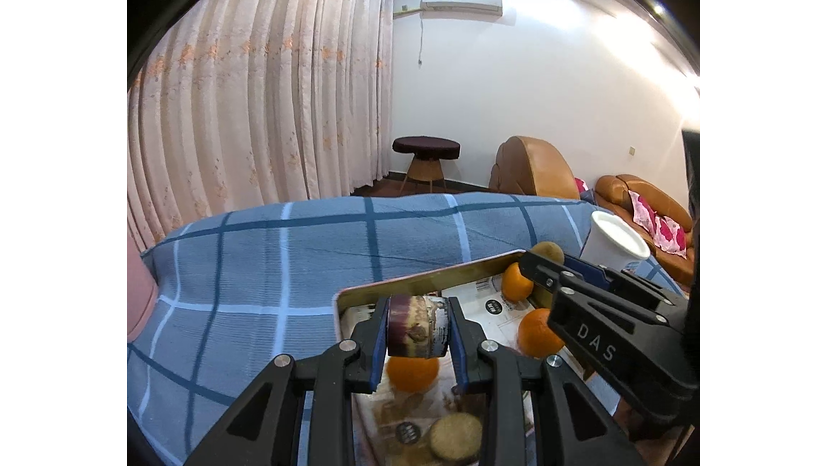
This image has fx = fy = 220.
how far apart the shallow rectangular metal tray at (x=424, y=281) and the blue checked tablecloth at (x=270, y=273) 6.8 inches
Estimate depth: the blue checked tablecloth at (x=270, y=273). 8.2 inches
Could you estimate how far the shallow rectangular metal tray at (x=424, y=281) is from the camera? 7.6 inches
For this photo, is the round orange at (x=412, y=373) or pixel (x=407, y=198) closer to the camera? the round orange at (x=412, y=373)
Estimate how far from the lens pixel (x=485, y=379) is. 2.5 inches
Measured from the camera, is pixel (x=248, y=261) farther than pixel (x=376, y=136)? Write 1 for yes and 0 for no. 0
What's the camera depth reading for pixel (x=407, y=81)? 73.4 inches
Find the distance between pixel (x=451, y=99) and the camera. 74.6 inches
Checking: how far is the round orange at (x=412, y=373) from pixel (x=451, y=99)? 95.4 inches
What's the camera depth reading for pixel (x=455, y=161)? 90.7 inches
